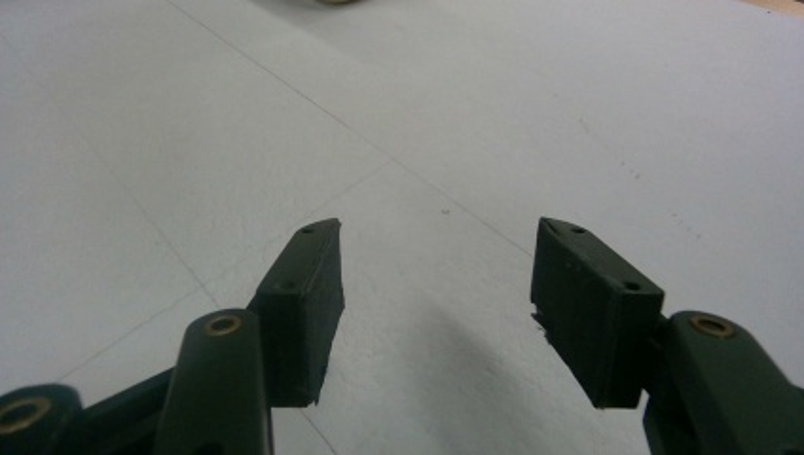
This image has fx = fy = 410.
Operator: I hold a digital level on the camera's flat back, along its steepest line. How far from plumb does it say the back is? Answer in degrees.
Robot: 52
